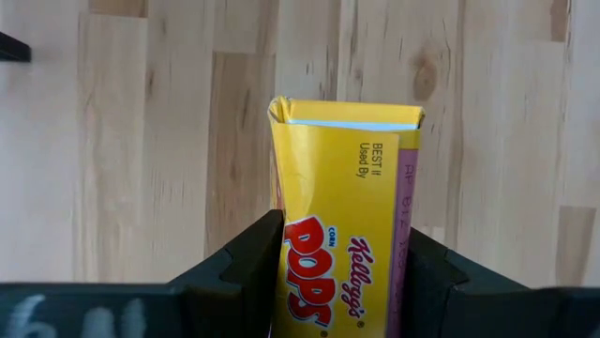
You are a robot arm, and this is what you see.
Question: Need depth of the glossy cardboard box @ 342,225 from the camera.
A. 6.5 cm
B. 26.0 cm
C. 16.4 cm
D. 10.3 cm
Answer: A

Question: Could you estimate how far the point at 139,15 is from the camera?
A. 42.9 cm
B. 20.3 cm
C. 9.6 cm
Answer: B

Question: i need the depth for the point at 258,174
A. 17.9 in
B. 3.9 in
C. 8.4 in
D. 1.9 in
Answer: C

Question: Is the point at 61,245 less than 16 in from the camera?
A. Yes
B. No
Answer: A

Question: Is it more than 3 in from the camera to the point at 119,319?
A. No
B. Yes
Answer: A

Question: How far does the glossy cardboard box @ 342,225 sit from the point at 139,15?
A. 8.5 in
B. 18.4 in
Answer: A

